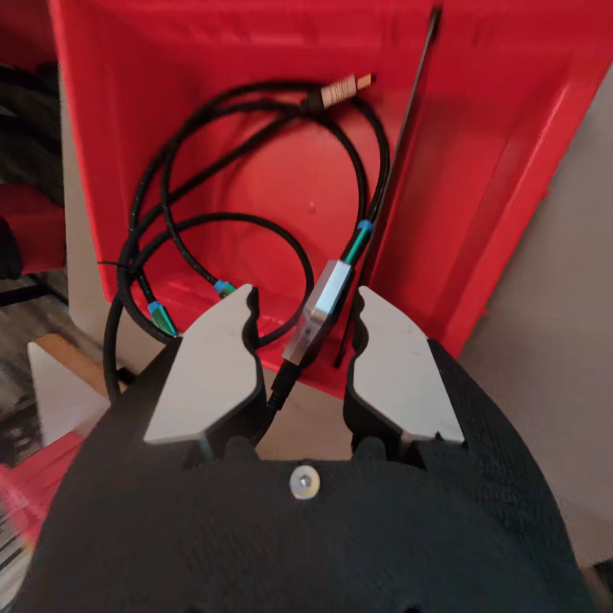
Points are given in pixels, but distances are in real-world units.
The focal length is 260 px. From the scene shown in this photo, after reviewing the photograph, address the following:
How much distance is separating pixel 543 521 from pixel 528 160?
0.548ft

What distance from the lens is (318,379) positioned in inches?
7.19

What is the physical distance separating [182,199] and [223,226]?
46 millimetres

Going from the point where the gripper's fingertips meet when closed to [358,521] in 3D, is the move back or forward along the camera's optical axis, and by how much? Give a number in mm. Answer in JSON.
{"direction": "back", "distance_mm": 99}

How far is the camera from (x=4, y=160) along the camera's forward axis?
58.62 inches

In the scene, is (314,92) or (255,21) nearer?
(255,21)

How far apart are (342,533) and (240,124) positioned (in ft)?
0.94

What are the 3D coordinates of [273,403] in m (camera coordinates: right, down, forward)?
(-0.020, 0.059, 0.155)

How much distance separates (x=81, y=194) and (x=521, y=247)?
0.50m

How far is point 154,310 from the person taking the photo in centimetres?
20.3

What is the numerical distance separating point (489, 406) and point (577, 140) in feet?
0.68

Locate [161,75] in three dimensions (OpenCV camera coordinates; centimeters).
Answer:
(-11.7, -18.7, 20.8)

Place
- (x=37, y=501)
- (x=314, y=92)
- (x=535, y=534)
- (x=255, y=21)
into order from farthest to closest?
(x=37, y=501)
(x=314, y=92)
(x=255, y=21)
(x=535, y=534)

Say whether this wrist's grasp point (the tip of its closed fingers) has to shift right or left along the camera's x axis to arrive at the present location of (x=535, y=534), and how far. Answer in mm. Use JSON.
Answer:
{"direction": "right", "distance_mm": 42}

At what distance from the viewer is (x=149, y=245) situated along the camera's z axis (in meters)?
0.21

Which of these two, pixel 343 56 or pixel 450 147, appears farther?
pixel 450 147

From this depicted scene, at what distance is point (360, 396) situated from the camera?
71mm

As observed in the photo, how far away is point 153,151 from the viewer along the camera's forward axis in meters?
0.22

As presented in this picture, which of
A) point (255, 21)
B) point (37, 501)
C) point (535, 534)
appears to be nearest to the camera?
point (535, 534)

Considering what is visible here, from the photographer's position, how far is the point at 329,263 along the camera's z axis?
14.0 cm

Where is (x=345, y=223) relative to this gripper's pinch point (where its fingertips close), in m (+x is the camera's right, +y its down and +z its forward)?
(0.035, -0.065, 0.086)

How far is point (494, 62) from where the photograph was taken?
0.14 meters

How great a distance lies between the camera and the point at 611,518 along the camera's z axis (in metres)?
0.24

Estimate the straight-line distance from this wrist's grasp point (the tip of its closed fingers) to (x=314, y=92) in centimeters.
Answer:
14.9

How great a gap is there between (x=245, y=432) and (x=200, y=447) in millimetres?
13

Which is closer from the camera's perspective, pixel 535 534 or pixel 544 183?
pixel 535 534

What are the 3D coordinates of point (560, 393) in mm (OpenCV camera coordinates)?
(215, 73, 218)
